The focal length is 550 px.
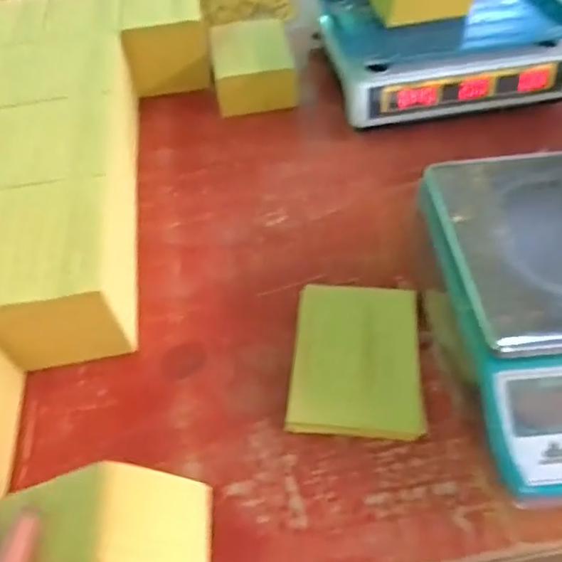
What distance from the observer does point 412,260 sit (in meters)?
0.61

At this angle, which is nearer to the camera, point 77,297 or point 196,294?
point 77,297

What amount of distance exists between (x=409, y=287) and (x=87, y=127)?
40.2cm

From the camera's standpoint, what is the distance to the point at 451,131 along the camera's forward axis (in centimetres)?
76.8

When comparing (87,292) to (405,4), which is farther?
(405,4)

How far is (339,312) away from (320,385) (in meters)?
0.09

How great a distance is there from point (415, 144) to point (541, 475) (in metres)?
0.48

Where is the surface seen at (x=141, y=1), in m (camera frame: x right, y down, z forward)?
(-0.211, -0.425, 0.837)

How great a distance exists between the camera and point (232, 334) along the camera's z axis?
57.6cm

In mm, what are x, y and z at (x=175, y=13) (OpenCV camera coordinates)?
(-158, -401, 826)

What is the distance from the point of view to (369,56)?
2.409 feet

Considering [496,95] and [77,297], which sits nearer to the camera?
[77,297]

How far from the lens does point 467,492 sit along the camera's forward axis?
45.1 cm

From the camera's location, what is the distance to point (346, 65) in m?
0.75

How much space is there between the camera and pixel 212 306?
601mm

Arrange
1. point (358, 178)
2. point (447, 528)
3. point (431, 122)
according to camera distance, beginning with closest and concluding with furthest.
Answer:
point (447, 528)
point (358, 178)
point (431, 122)

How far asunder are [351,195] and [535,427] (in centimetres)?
36.3

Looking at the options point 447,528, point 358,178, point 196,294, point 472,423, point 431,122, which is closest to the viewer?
point 447,528

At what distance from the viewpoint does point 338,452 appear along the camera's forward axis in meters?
0.48

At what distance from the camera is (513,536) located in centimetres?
43.4

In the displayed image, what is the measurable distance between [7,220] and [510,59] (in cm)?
64.6

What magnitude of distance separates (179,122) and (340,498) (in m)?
0.59

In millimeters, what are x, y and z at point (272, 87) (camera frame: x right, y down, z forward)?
(-12, -278, 792)
